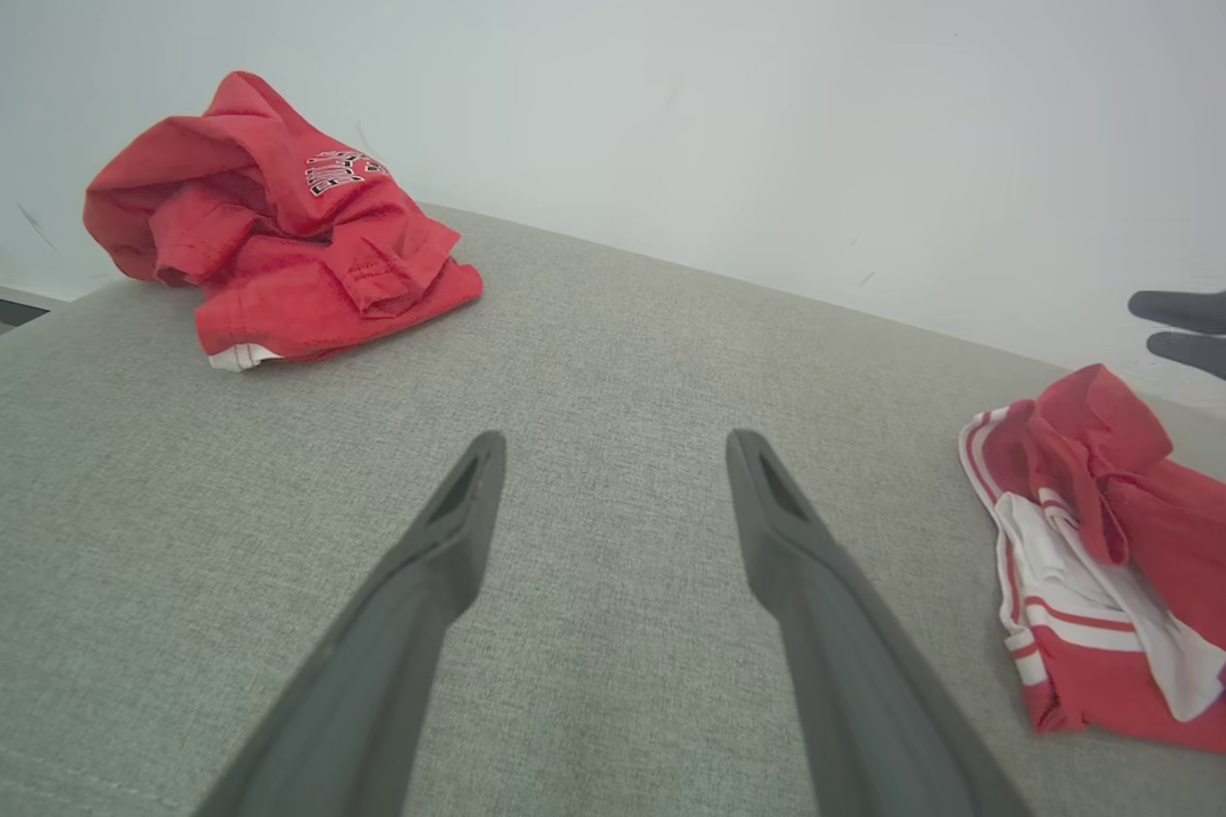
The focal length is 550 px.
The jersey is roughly 0.137 meters across.
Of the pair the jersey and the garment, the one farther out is the jersey.
